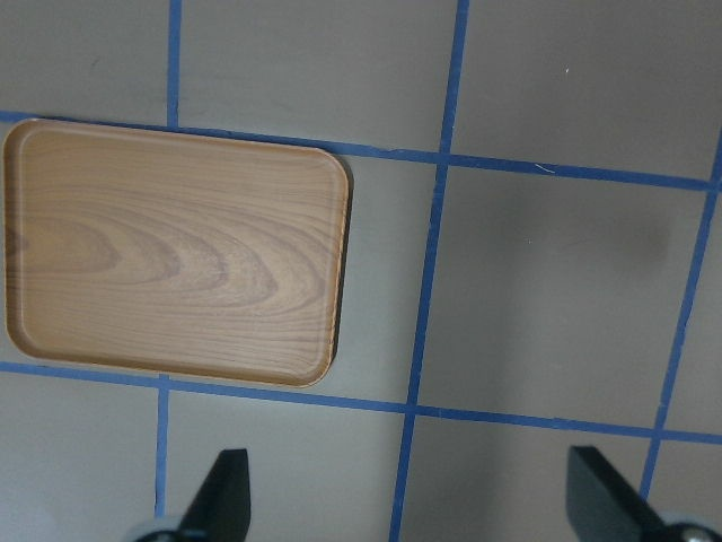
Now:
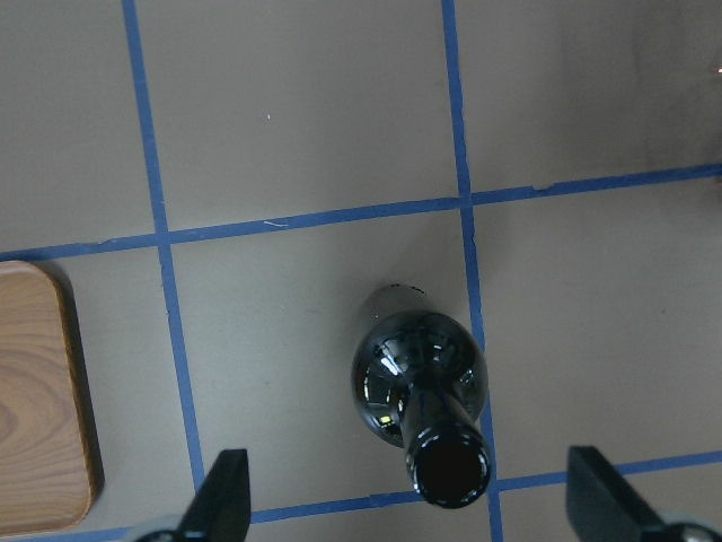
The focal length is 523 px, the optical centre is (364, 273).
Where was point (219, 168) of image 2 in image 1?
[510, 108]
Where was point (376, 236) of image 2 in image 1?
[627, 199]
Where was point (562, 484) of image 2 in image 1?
[716, 445]
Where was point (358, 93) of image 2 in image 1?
[650, 68]
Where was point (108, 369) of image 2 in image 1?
[365, 261]
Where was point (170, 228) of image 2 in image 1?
[452, 151]
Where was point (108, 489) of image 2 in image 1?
[336, 363]
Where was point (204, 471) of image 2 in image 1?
[422, 365]
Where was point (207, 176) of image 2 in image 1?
[497, 112]
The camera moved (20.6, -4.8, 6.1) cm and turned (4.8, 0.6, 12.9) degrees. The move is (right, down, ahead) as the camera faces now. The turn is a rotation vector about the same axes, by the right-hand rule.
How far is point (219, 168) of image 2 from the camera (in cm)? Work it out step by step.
In image 1: (510, 108)
Lens distortion: small
With the camera's turn undone = (510, 108) rotated by (-4.8, -0.6, -12.9) degrees = (466, 128)
Disparity in x = 466 - 219 = 247 px
Pixels from centre = 466 - 364 = 102 px
Depth = (focal length · move right - pixels from centre · move ahead) / disparity = (523 · 20.6 - 102 · 6.1) / 247 = (10773.8 - 622.2) / 247 = 10151.6 / 247 = 41.1 cm
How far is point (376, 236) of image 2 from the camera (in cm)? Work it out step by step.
In image 1: (627, 199)
Lens distortion: small
With the camera's turn undone = (627, 199) rotated by (-4.8, -0.6, -12.9) degrees = (599, 188)
Disparity in x = 599 - 376 = 223 px
Pixels from centre = 599 - 364 = 235 px
Depth = (focal length · move right - pixels from centre · move ahead) / disparity = (523 · 20.6 - 235 · 6.1) / 223 = (10773.8 - 1433.5) / 223 = 9340.3 / 223 = 41.9 cm
